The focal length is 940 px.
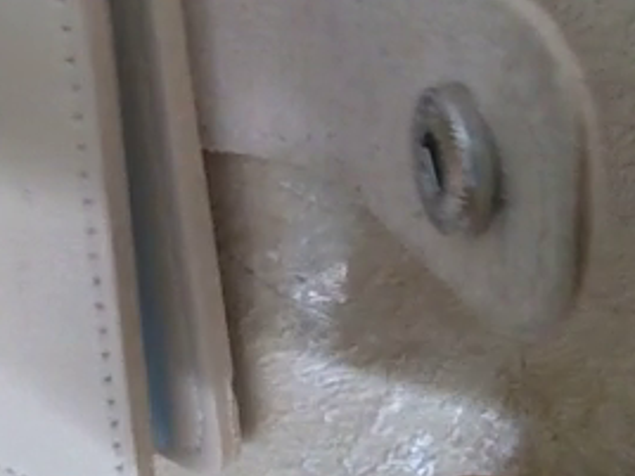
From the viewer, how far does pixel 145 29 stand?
0.09 metres

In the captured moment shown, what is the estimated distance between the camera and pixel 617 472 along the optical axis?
9.3 centimetres

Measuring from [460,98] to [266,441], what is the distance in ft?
0.18

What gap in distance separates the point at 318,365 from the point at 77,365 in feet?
0.09

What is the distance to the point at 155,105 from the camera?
9.5 centimetres

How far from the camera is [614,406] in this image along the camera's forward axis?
0.296ft

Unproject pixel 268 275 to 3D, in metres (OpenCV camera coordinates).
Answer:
(-0.006, 0.004, 0.107)

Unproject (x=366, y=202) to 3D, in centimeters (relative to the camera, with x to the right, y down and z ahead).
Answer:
(0.5, -0.4, 9.4)

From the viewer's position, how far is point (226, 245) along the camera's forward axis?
4.26 inches

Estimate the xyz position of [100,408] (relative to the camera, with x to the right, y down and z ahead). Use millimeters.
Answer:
(-25, 20, 108)

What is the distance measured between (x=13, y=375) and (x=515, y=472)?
6.2 cm

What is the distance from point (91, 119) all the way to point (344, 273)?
31 millimetres

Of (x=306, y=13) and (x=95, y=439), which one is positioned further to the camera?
(x=95, y=439)

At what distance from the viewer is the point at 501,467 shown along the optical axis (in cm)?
10.0

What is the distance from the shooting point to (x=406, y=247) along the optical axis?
0.10m

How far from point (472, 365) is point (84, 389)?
0.148 ft

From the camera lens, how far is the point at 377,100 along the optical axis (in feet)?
0.28

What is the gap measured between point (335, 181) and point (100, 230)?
0.03 meters

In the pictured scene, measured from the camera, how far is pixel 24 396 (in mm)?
117
